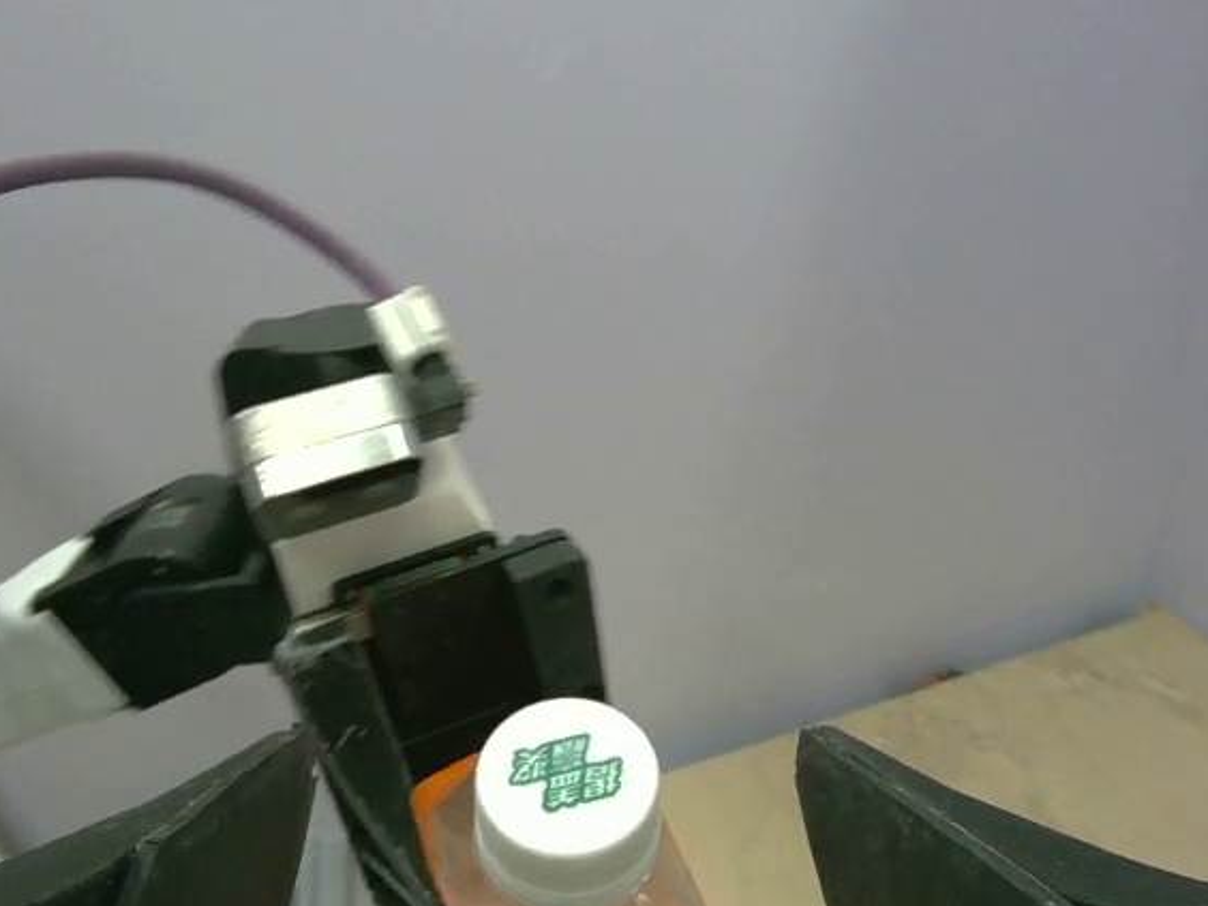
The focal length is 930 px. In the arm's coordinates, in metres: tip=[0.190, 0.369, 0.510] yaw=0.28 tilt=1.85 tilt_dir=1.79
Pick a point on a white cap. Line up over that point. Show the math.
White cap: at (568, 765)
Going straight down, the gripper lands at: (563, 786)
Gap right in the picture: about 0.001 m
Gap up in the picture: about 0.004 m
Picture right, in the arm's axes = (cos(yaw), sin(yaw)) = (cos(0.28), sin(0.28)) = (0.961, 0.276)
Picture up, in the arm's axes = (-sin(yaw), cos(yaw)) = (-0.276, 0.961)
Move = gap right * picture right + gap up * picture up = 0.001 * (0.961, 0.276) + 0.004 * (-0.276, 0.961) = (0.000, 0.004) m
Goal = tip + move = (0.190, 0.369) + (0.000, 0.004) = (0.190, 0.373) m
Length of the move = sqrt(0.000^2 + 0.004^2) = 0.004 m
Already lined up (within 0.02 m)? 0.004 < 0.02, so yes
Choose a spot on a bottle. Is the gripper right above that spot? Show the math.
Bottle: at (562, 877)
Going straight down, the gripper lands at: (563, 786)
Gap right in the picture: about -0.003 m
Gap up in the picture: about -0.010 m
Picture right, in the arm's axes = (cos(yaw), sin(yaw)) = (cos(0.28), sin(0.28)) = (0.961, 0.276)
Picture up, in the arm's axes = (-sin(yaw), cos(yaw)) = (-0.276, 0.961)
Move = gap right * picture right + gap up * picture up = -0.003 * (0.961, 0.276) + (-0.010) * (-0.276, 0.961) = (0.000, -0.010) m
Goal = tip + move = (0.190, 0.369) + (0.000, -0.010) = (0.190, 0.359) m
Length of the move = sqrt(0.000^2 + (-0.010)^2) = 0.010 m
Lined up (within 0.02 m)? 0.010 < 0.02, so yes
